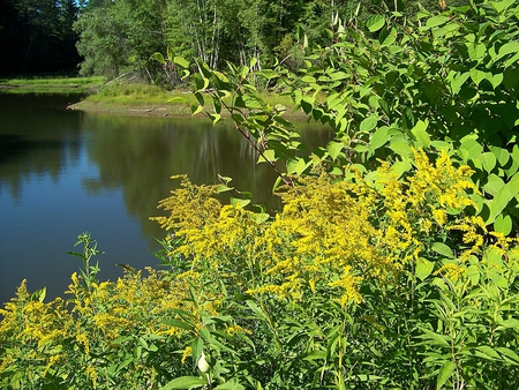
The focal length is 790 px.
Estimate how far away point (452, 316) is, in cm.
237.4
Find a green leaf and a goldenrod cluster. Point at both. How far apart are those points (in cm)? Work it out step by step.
Green leaf: pixel (435, 337), depth ~ 236.6 cm
Goldenrod cluster: pixel (328, 231), depth ~ 243.6 cm
Offset in the image plane ~ 44.3 cm
Depth offset = 243.6 - 236.6 = 7.0 cm
Straight-line distance = sqrt(offset in the image plane**2 + depth offset**2) = sqrt(44.3**2 + 7.0**2) = 44.8 cm
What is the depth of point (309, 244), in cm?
242.9
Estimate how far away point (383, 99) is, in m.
2.619
